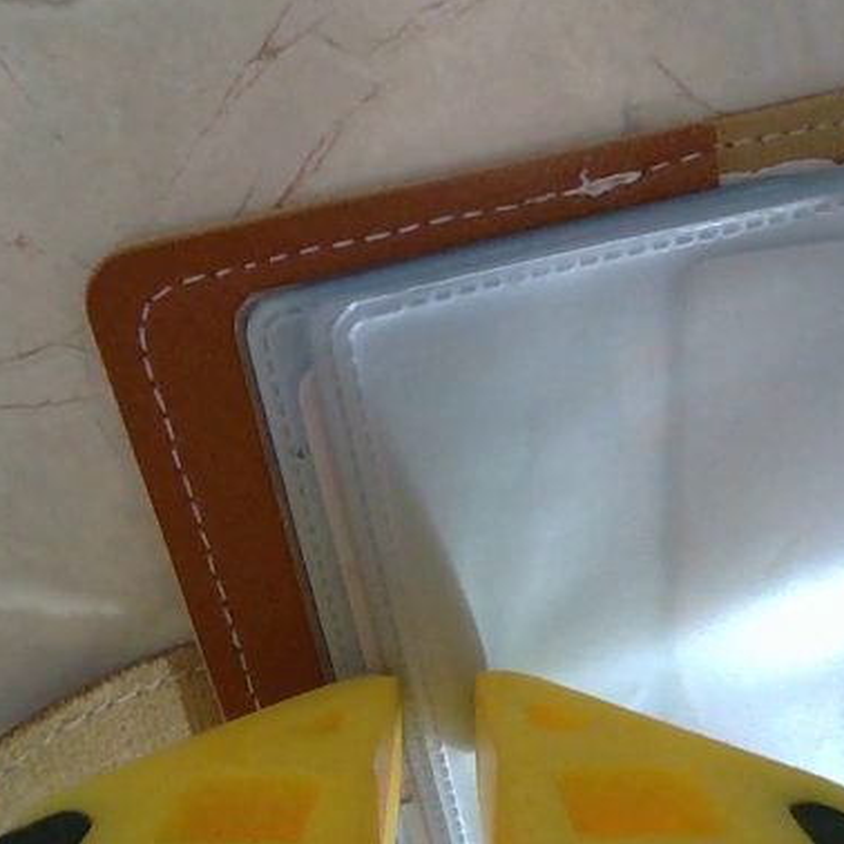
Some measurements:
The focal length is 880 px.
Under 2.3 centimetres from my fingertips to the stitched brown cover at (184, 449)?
no

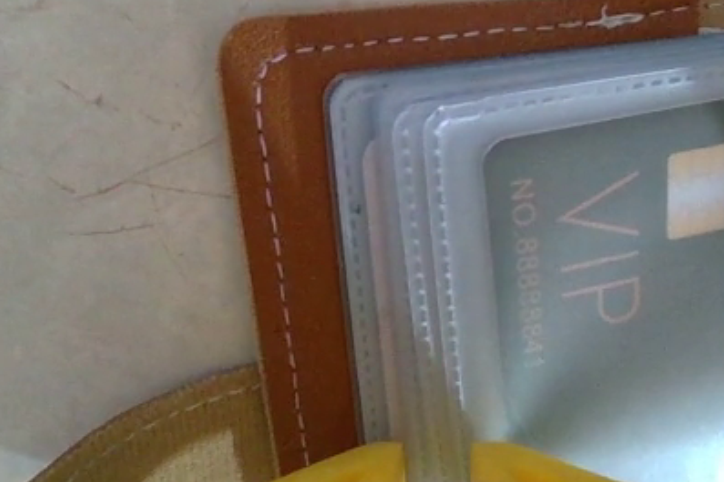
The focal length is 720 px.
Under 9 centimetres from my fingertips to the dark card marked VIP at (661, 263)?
yes

